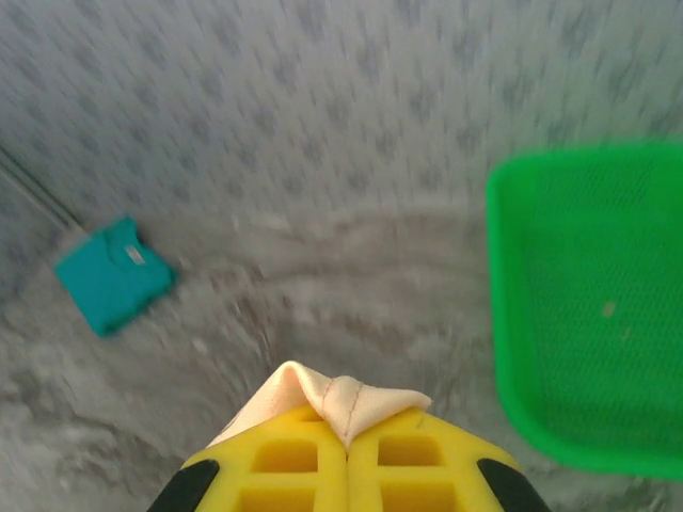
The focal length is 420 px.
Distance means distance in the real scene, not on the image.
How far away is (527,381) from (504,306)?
9.4 centimetres

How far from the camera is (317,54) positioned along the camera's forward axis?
0.524 m

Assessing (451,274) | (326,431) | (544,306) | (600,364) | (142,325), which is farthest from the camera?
(142,325)

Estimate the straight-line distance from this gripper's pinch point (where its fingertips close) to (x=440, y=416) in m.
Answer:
0.400

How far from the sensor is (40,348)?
0.668 metres

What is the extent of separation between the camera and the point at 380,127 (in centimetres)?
59.1

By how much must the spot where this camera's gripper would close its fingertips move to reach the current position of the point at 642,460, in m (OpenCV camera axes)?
(0.221, 0.115, 0.212)

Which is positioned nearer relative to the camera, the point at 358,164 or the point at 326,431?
the point at 326,431

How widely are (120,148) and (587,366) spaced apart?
2.544ft

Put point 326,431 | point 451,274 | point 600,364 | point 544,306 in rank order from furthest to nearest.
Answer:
point 451,274 → point 544,306 → point 600,364 → point 326,431

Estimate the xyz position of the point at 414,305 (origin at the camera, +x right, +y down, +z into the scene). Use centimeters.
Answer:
(9.4, 6.5, 54.9)

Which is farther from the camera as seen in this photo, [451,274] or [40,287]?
[40,287]

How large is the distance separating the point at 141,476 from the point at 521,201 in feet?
1.939

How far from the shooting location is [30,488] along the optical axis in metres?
0.519

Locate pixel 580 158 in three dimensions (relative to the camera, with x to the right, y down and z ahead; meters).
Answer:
(0.294, -0.122, 0.512)

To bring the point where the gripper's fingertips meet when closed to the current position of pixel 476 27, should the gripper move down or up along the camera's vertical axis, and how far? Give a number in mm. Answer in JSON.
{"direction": "up", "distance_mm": 293}

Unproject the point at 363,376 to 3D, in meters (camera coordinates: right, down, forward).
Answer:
(0.025, 0.145, 0.505)

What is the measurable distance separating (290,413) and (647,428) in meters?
0.456

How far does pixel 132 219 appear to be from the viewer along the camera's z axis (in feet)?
2.567

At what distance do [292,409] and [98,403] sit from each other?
0.614 m

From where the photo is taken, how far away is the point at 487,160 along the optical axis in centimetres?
59.9

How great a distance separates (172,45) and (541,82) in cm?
47.6

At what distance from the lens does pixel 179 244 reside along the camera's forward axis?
74.6cm

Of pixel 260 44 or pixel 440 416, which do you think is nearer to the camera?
pixel 440 416

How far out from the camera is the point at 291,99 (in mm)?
583

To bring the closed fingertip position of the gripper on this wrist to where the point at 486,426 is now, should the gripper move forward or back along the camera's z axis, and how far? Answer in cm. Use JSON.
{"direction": "forward", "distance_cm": 34.2}

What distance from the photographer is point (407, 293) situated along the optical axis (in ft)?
1.847
